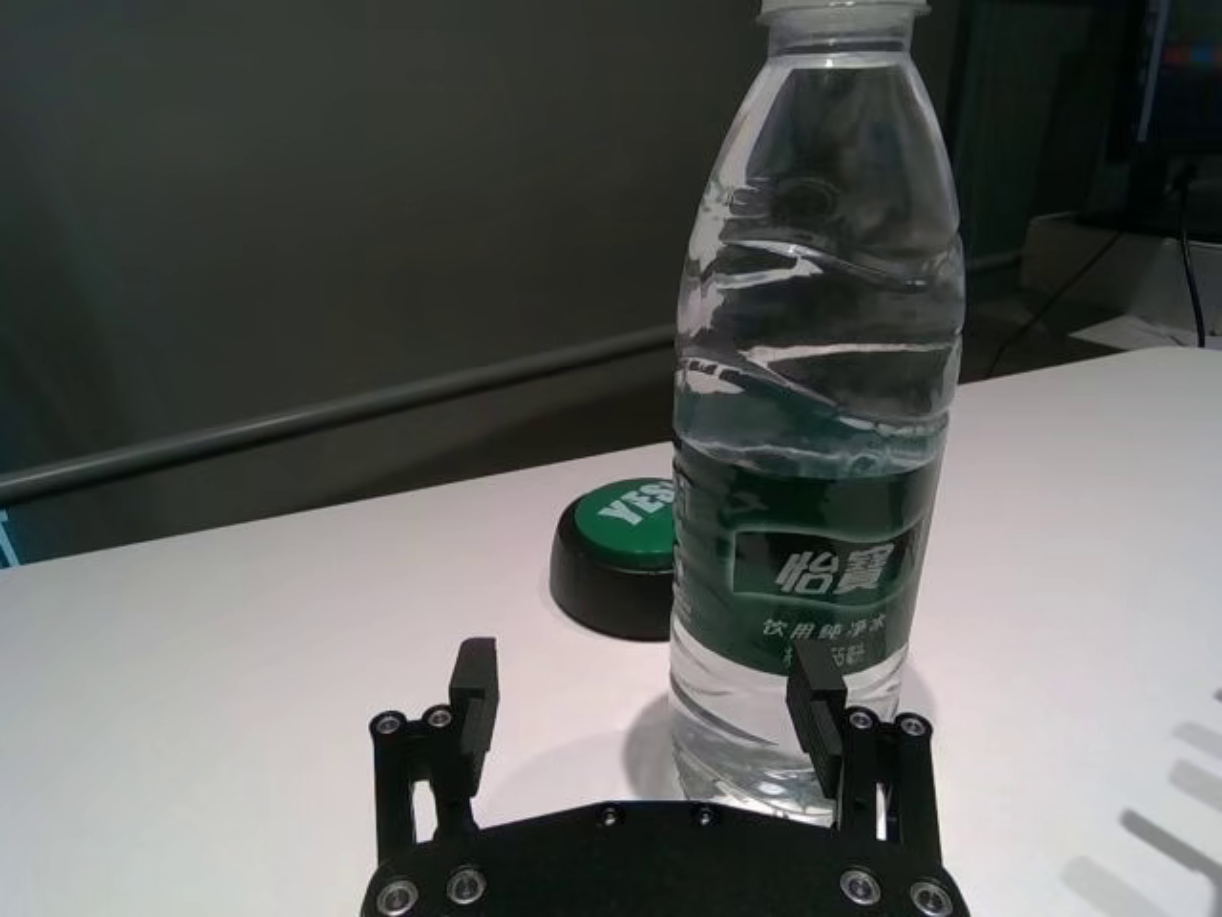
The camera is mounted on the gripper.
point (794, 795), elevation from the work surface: 30 mm
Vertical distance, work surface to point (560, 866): 106 mm
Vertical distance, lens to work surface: 199 mm
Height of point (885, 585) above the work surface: 94 mm
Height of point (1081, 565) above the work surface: 0 mm
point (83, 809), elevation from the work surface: 0 mm
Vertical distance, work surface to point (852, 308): 159 mm
